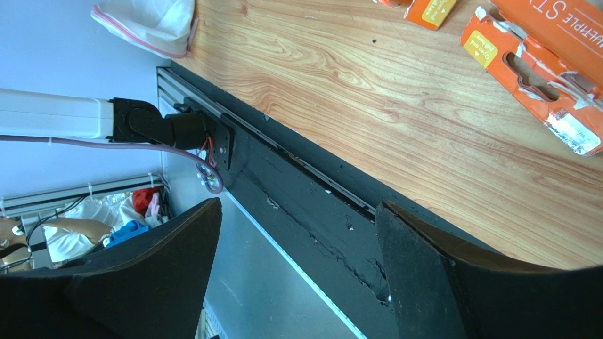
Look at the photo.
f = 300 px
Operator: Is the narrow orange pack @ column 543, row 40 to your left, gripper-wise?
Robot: no
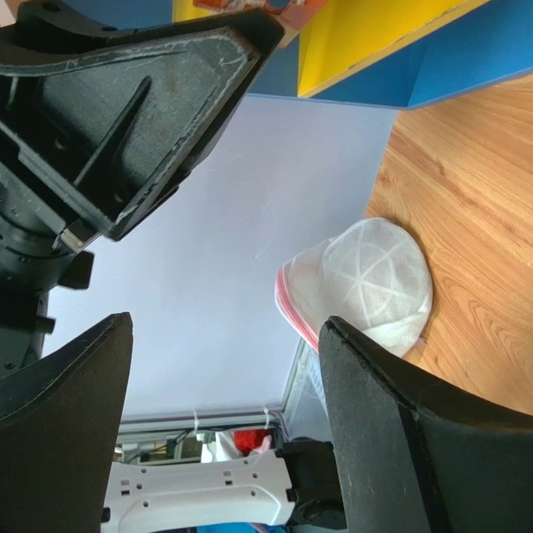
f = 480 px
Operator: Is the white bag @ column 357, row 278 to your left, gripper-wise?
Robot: no
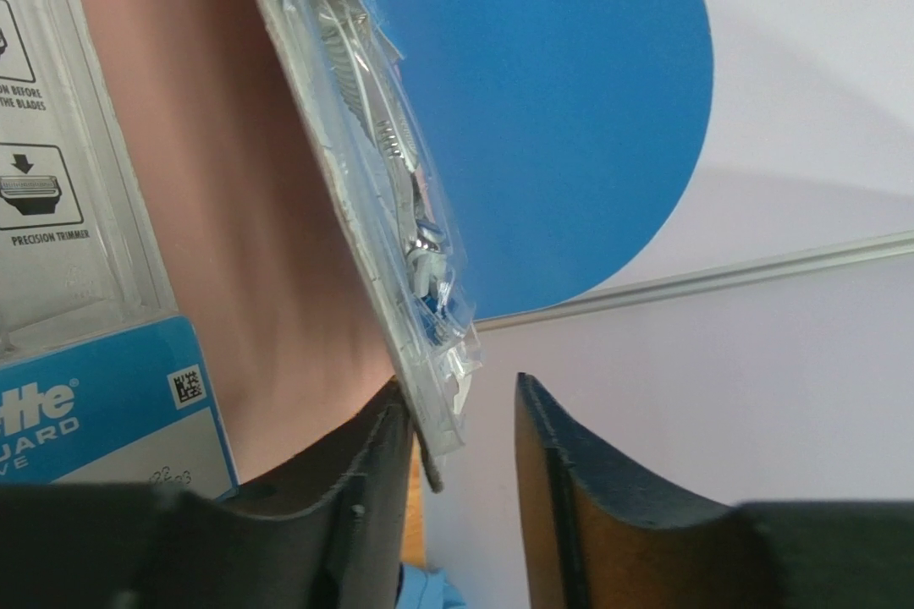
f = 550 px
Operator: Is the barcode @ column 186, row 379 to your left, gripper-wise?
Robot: yes
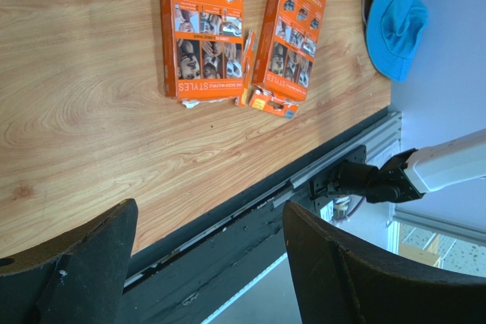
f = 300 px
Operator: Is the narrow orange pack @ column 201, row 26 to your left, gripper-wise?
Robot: yes
